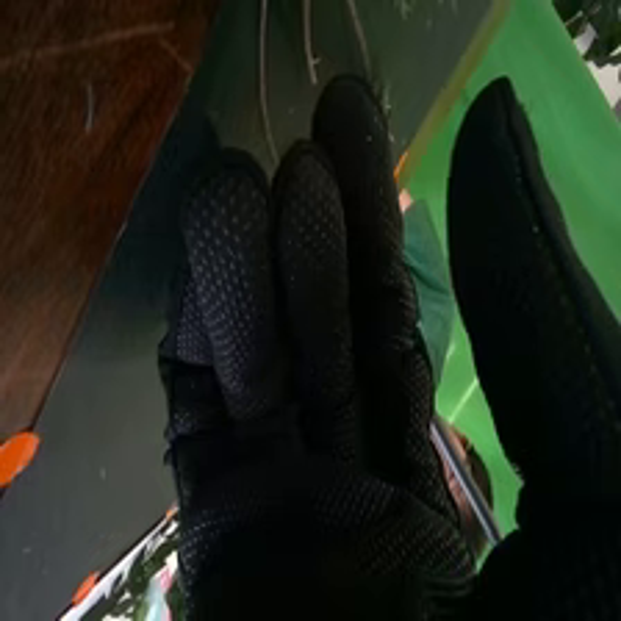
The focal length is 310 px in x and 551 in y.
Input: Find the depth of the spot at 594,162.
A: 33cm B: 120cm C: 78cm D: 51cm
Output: B
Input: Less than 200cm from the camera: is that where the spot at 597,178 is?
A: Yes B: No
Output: A
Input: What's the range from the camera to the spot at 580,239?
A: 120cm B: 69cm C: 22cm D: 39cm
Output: A
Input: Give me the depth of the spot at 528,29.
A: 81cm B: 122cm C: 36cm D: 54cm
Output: B
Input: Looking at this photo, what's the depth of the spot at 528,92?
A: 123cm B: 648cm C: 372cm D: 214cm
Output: A
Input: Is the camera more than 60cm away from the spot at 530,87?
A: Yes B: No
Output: A
